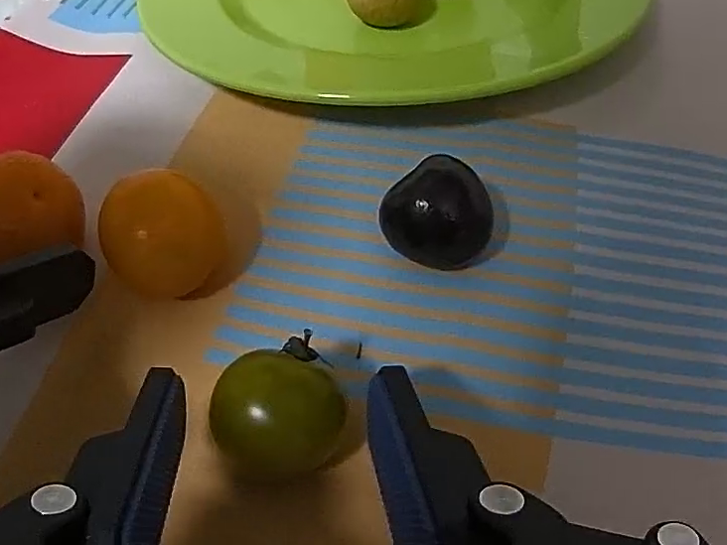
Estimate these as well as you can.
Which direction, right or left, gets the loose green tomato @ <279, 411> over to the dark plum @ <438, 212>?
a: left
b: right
b: right
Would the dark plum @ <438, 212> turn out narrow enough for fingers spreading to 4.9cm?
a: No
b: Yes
b: Yes
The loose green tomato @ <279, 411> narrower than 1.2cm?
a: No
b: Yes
a: No
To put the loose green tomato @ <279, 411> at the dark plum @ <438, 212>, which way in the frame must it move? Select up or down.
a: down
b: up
b: up
